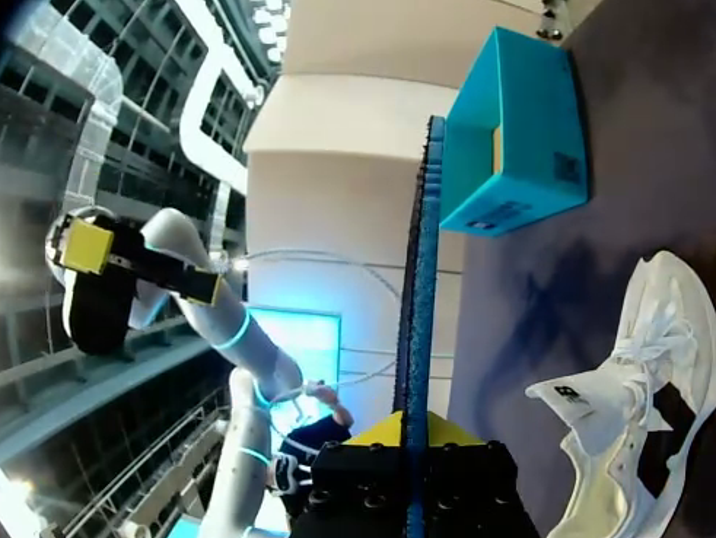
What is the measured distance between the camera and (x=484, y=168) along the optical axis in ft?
2.294

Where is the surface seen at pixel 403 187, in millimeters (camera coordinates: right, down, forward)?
(249, -476, 1727)

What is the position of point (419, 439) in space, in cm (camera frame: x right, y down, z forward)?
(1.8, 5.4, 8.5)

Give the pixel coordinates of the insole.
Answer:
[422,306]

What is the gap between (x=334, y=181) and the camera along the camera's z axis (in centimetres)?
173.0

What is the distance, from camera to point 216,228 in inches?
279.77

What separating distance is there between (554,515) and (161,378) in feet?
24.481

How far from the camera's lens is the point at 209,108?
6.062m

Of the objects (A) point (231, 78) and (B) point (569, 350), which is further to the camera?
(A) point (231, 78)

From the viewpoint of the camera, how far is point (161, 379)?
561.8 cm

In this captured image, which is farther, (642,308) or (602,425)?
(642,308)

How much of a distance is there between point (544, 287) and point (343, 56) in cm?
204.7

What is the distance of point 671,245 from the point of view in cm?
18.0

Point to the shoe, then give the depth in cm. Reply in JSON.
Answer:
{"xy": [643, 416], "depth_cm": 12.2}

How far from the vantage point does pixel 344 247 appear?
6.297ft

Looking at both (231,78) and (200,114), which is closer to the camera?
(200,114)

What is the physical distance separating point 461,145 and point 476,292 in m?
0.392

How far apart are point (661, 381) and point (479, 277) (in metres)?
0.637

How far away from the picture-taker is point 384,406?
1.888 metres
